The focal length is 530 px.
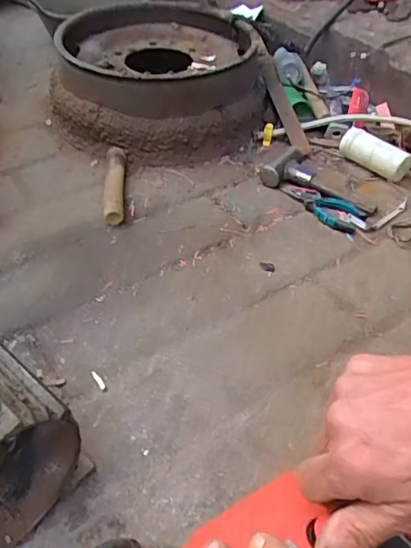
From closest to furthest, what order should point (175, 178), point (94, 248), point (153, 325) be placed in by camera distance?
point (153, 325)
point (94, 248)
point (175, 178)

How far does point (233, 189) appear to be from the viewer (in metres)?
0.949

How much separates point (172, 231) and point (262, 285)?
0.604 feet

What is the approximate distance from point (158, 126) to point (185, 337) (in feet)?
1.472

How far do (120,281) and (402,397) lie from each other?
0.526 m

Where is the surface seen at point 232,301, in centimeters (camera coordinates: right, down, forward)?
(3.7, 3.8, 74.3)

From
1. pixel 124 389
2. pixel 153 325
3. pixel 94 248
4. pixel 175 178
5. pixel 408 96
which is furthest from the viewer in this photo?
pixel 408 96

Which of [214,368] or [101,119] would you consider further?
[101,119]

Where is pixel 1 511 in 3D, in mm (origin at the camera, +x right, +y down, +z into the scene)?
(-193, 224, 516)

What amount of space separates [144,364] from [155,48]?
2.640 ft

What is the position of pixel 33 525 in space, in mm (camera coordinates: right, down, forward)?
(-161, 234, 510)

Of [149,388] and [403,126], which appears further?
[403,126]

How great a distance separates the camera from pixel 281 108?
43.27 inches

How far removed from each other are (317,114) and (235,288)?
0.517 metres

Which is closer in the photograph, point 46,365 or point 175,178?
point 46,365

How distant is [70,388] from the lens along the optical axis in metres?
0.638

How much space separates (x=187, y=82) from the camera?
3.013 feet

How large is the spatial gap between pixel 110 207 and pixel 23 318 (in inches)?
9.09

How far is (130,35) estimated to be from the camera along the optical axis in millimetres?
1203

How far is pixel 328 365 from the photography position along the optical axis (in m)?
0.661

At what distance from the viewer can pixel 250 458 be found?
572 mm

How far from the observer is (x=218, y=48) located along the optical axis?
112.4cm

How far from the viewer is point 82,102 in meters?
1.002
